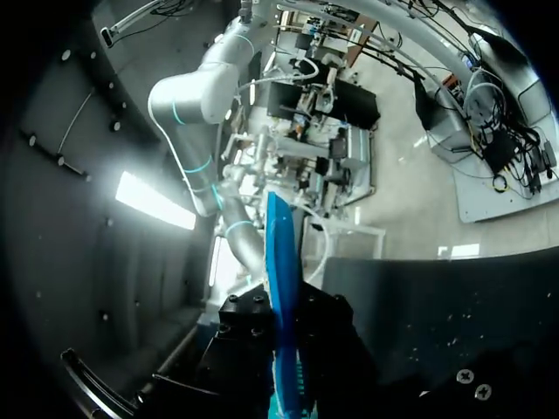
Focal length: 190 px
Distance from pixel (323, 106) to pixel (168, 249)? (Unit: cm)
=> 399.7 cm
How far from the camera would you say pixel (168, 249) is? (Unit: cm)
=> 347.1 cm
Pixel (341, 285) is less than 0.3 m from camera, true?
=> no
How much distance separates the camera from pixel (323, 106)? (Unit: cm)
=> 182.4 cm
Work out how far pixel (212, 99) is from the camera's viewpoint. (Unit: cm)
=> 27.4 cm
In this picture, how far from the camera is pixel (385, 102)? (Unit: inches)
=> 58.6 in
